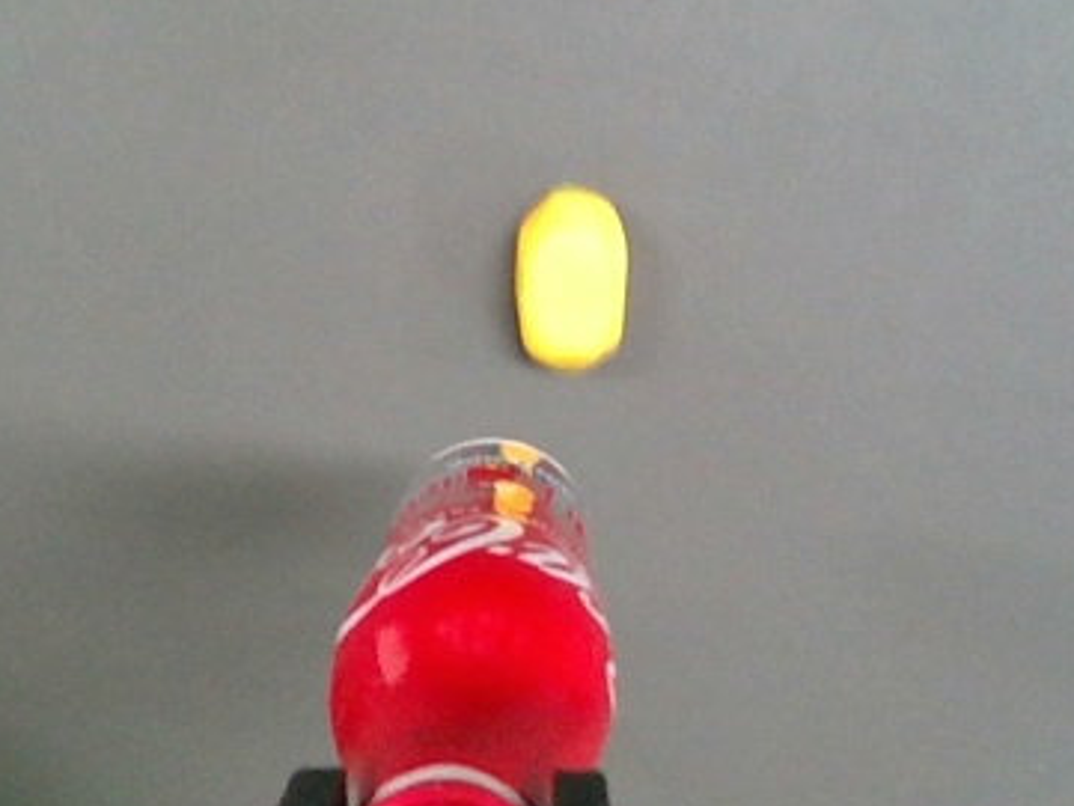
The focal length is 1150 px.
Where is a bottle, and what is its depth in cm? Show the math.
Pixel: (474, 676)
Opposite edges: (336, 744), (601, 748)
Size in the image = √((601 − 336)² + (748 − 744)²) = 265 px
Actual size ≈ 4.0 cm
Depth = focal length × actual size ÷ size in the image = 1150 × 4.0 ÷ 265 = 17.4 cm
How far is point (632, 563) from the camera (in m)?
0.59
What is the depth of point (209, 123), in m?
0.53
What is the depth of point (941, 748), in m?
0.62
